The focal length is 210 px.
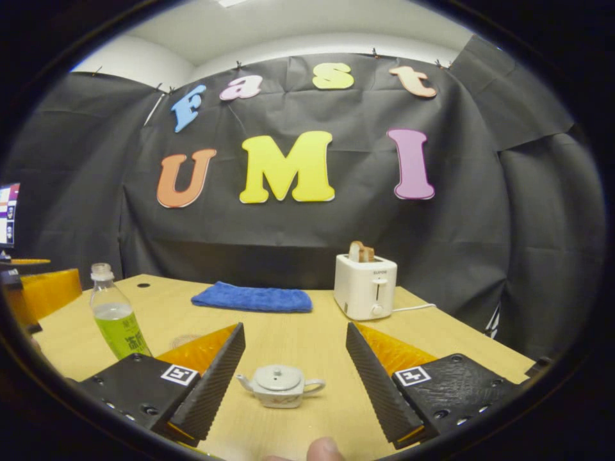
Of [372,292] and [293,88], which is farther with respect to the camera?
[293,88]

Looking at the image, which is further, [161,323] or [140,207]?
[140,207]

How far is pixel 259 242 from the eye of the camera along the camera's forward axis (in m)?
0.721

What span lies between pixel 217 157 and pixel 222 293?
625mm

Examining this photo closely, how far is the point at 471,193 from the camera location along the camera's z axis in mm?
603

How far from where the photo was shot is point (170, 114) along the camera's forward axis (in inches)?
32.06

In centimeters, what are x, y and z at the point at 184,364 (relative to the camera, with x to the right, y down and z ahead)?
(-6.7, 8.3, 7.3)

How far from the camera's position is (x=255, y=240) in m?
0.723

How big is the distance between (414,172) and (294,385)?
74.1 centimetres

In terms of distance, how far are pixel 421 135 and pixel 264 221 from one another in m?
0.711

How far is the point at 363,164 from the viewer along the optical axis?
2.250 ft

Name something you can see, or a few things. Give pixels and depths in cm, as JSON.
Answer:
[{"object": "blue towel", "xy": [251, 298], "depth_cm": 56.6}, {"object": "white toaster", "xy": [365, 287], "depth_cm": 45.9}, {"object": "small pale teapot", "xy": [280, 386], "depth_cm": 16.1}]

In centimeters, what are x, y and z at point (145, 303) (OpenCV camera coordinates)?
(-47.4, 24.3, 42.4)

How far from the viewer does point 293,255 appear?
711mm

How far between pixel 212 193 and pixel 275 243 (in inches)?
13.83

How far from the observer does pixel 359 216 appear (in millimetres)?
684

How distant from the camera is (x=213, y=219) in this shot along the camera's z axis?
2.423ft

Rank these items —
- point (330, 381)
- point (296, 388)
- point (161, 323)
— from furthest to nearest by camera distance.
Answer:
point (161, 323) > point (330, 381) > point (296, 388)
